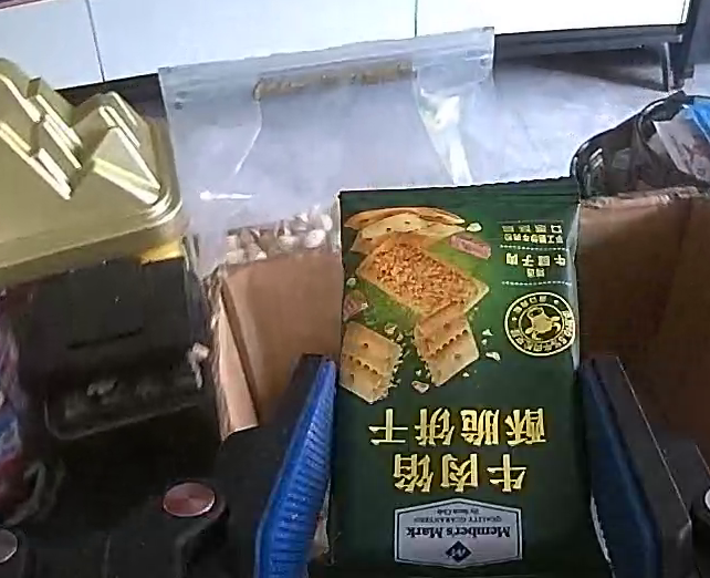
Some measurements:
Operator: Tell me which of the spot at pixel (574, 334) and the spot at pixel (278, 130) is more distant from the lens. Answer in a sentence.
Robot: The more distant is the spot at pixel (278, 130).
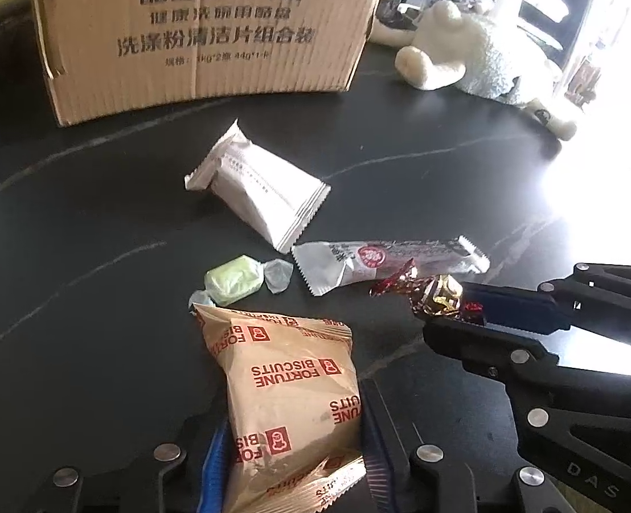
Operator: Tell me which of the spot at pixel (220, 119) and the spot at pixel (282, 186) is more distant from the lens. Answer in a sentence.
Robot: The more distant is the spot at pixel (220, 119).
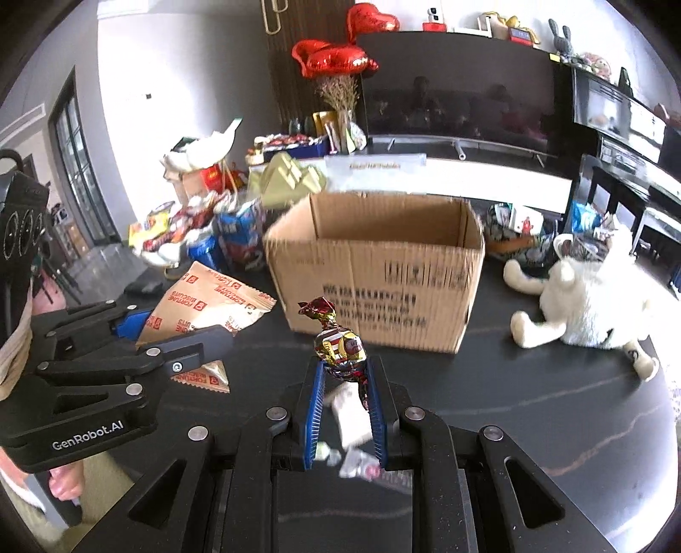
Operator: Tell me which of the spot at pixel (358, 180) and the spot at pixel (316, 157) is more distant from the lens. Answer in a sentence.
Robot: The more distant is the spot at pixel (316, 157).
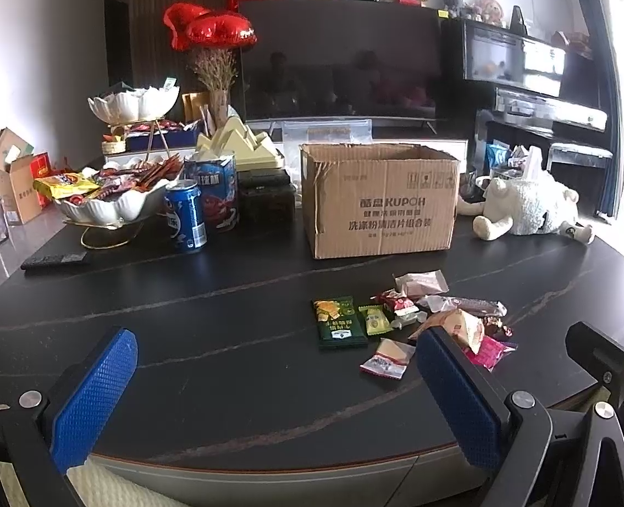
Operator: Tell me which of the spot at pixel (10, 244) and the spot at pixel (100, 416) is more distant from the lens. Answer in a sentence.
Robot: The more distant is the spot at pixel (10, 244).
